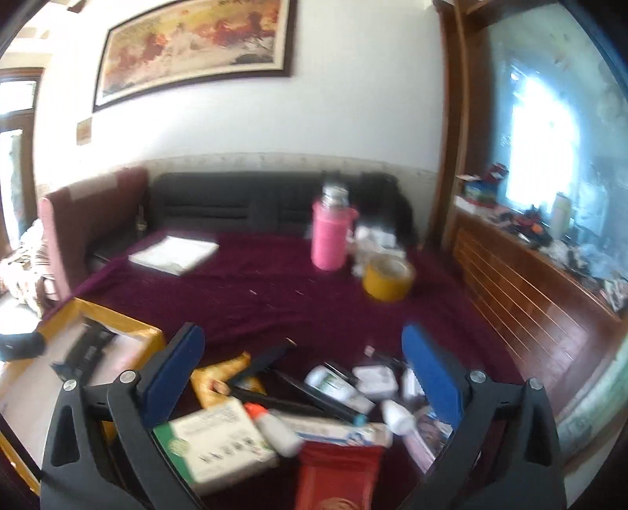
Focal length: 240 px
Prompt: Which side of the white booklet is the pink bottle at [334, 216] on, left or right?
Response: Right.

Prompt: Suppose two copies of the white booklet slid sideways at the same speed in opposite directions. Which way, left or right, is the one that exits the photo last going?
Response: Right.

